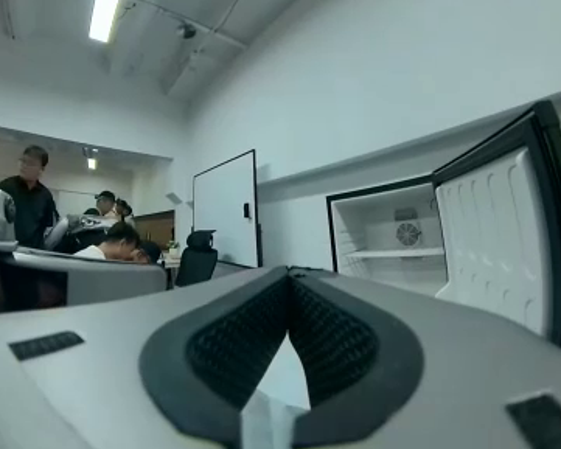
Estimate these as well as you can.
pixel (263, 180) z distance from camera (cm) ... 190
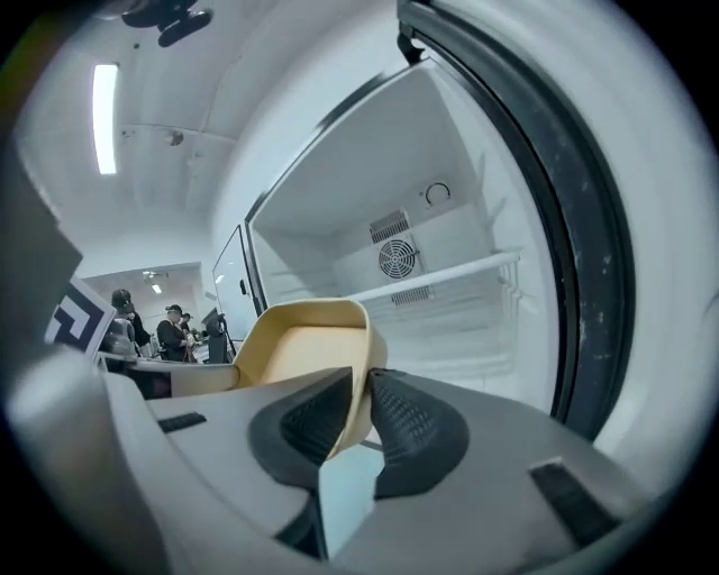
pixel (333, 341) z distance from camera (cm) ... 15
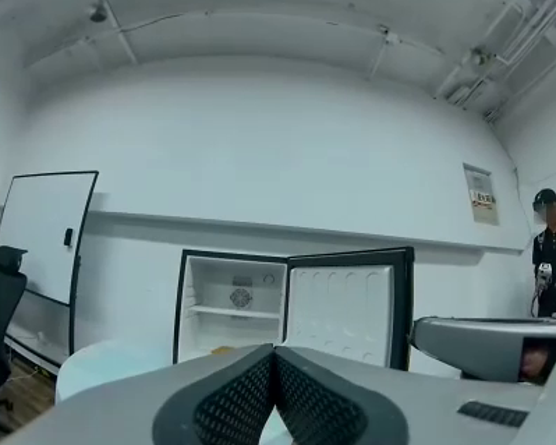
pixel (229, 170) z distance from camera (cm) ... 136
